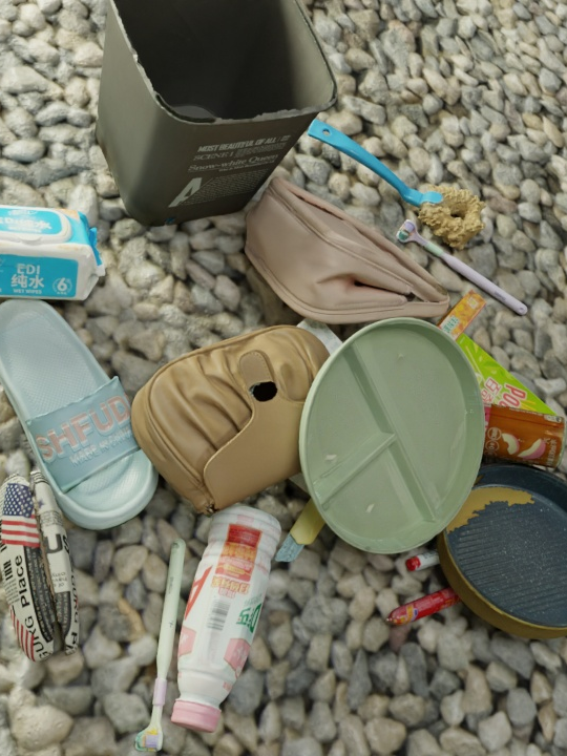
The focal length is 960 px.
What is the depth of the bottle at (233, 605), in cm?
87.6
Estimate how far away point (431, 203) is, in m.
1.152
